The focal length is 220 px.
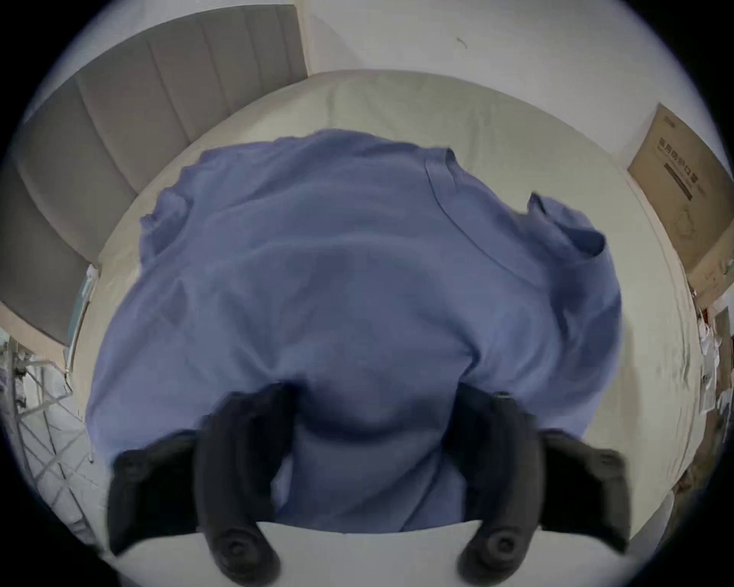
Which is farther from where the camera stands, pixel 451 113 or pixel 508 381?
pixel 451 113

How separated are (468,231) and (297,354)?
16.1 centimetres

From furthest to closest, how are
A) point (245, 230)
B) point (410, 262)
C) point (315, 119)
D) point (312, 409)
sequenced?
1. point (315, 119)
2. point (245, 230)
3. point (410, 262)
4. point (312, 409)

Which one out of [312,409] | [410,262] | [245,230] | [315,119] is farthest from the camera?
[315,119]

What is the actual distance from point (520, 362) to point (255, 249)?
0.772 feet

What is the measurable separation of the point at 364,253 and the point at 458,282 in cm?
7.4

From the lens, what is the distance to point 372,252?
0.164m

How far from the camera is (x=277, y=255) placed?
16.7 centimetres

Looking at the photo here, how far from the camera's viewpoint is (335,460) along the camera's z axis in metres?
0.108

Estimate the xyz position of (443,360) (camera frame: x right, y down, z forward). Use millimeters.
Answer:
(50, 43, 132)

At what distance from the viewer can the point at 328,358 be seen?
0.133 metres

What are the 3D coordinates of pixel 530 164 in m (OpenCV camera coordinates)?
(0.202, -0.162, 0.188)

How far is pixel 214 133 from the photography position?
28.1 centimetres

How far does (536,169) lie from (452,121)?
0.135 metres

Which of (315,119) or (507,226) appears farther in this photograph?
(315,119)

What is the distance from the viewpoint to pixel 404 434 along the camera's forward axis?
4.50 inches

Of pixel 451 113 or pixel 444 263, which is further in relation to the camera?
pixel 451 113

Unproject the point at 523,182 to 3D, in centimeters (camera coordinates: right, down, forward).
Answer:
(16.1, -11.5, 16.7)

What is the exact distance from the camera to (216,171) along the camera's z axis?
0.696 ft

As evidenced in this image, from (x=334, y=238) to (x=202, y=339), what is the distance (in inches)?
5.56

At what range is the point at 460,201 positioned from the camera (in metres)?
0.151

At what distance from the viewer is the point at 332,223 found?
0.586 ft

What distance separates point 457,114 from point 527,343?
13.58 inches
